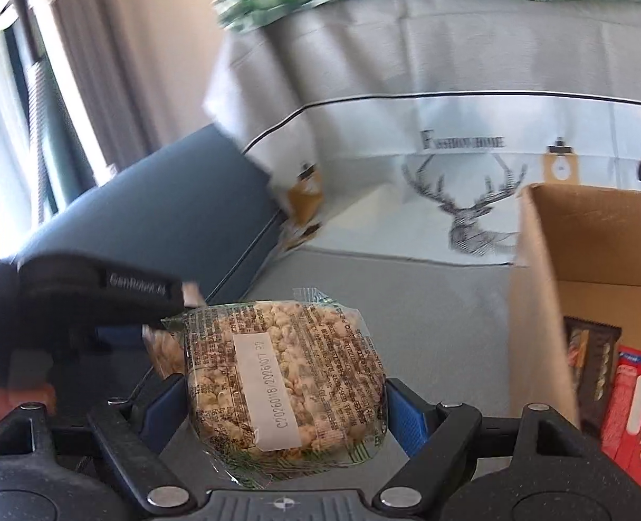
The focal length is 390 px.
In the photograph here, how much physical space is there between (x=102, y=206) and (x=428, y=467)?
0.39 metres

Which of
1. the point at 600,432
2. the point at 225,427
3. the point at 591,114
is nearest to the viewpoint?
the point at 225,427

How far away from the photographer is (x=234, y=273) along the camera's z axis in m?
0.47

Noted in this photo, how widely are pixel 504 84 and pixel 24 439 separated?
63.8 centimetres

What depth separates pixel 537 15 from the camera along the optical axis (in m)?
0.44

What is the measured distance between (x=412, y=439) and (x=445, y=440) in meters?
0.03

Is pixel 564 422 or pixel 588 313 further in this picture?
pixel 588 313

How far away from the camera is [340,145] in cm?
59.0

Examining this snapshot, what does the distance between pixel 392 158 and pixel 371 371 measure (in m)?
0.49

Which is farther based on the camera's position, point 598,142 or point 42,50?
point 42,50

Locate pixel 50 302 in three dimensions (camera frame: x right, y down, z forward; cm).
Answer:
(-11.0, 1.5, 13.3)

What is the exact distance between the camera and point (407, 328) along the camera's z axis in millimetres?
380

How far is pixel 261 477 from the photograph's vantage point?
110mm

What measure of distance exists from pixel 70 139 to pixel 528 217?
0.82 meters

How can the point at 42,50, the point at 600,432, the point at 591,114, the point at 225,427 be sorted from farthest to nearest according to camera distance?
the point at 42,50 > the point at 591,114 > the point at 600,432 > the point at 225,427

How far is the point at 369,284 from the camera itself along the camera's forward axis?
447 millimetres

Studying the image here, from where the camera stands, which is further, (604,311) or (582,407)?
(604,311)

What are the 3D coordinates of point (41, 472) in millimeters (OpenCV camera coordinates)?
(-49, 37, 50)

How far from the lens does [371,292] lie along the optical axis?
17.12 inches

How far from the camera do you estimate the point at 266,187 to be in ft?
1.78

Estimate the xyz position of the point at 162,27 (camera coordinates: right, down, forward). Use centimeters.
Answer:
(-37.1, -58.6, 79.1)

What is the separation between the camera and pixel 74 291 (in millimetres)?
138

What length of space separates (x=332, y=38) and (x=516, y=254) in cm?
42.3
